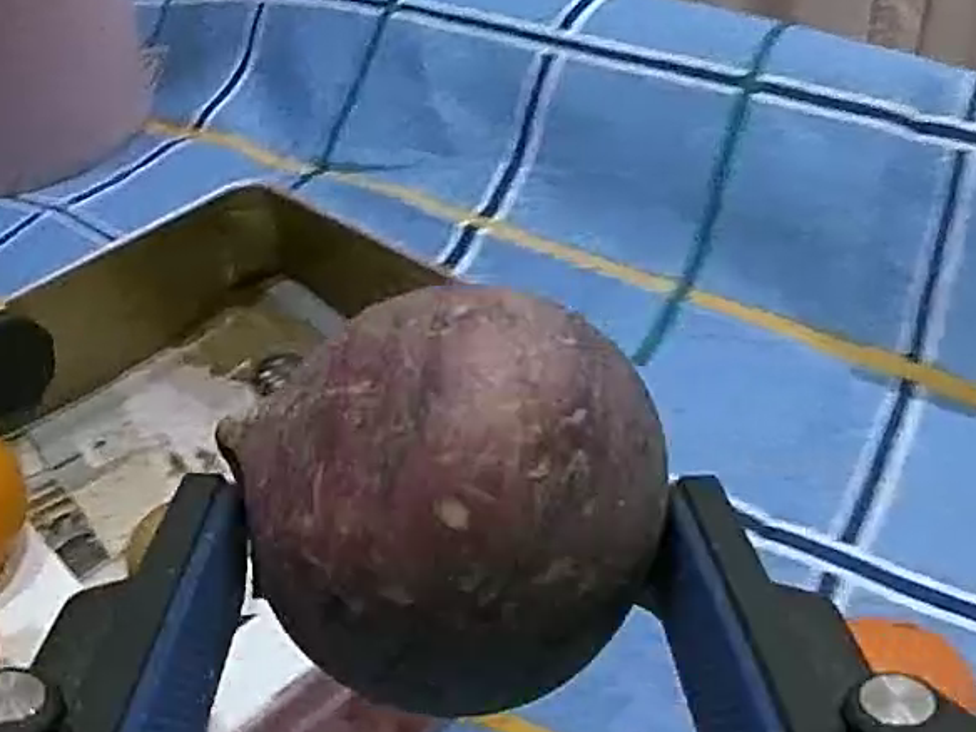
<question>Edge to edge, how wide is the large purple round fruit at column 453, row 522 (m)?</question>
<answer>It's about 0.047 m across.</answer>
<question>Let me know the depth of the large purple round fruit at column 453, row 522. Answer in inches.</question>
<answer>I'd estimate 3.8 in.</answer>
